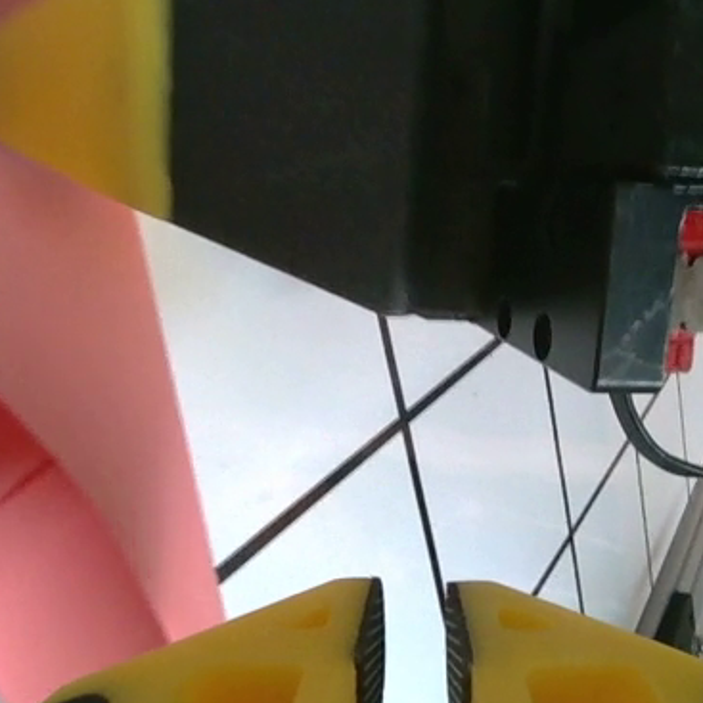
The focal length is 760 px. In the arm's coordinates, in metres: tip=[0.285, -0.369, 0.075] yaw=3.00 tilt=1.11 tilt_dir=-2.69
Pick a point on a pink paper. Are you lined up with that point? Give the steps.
Pink paper: at (35, 596)
Going straight down, the gripper lands at: (85, 552)
Offset right in the picture ≈ -0.008 m
Offset up in the picture ≈ -0.005 m
Picture right, in the arm's axes = (cos(yaw), sin(yaw)) = (cos(3.00), sin(3.00)) = (-0.990, 0.141)
Picture up, in the arm's axes = (-sin(yaw), cos(yaw)) = (-0.141, -0.990)
Move = offset right * picture right + offset up * picture up = -0.008 * (-0.990, 0.141) + (-0.005) * (-0.141, -0.990) = (0.009, 0.004) m
Goal = tip + move = (0.285, -0.369) + (0.009, 0.004) = (0.294, -0.365) m
Distance to move = sqrt(0.009^2 + 0.004^2) = 0.010 m
Lined up (within 0.02 m)? 0.010 < 0.02, so yes
